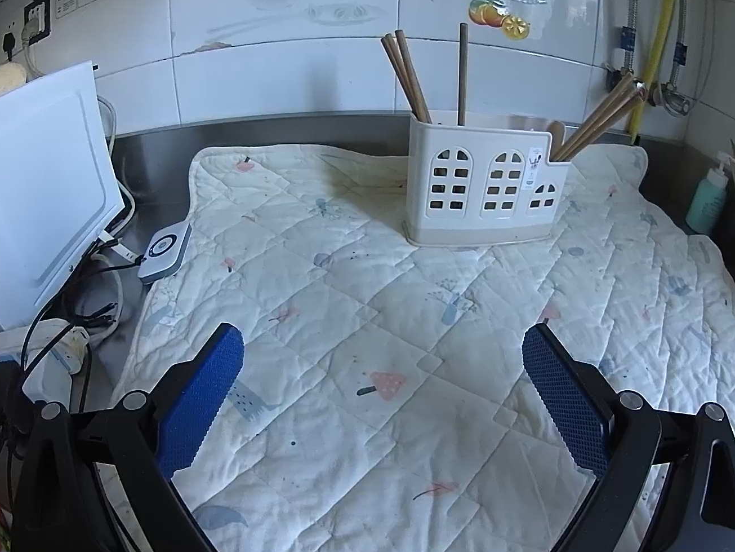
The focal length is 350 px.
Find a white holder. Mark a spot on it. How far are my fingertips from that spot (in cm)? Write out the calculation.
Where the fingertips would meet: at (382, 318), depth ~ 13.1 cm
White holder: at (484, 182), depth ~ 36.3 cm
Ahead = object depth - fingertip depth = 36.3 - 13.1 = 23.2 cm
Right of the fingertips ~ 11.0 cm
Down from the fingertips ~ -8.4 cm
Total distance = sqrt(ahead**2 + right**2 + down**2) = sqrt(23.2**2 + 11.0**2 + (-8.4)**2) = 27.0 cm
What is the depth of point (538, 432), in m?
0.20
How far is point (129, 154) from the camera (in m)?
0.46
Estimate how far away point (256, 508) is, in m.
0.15
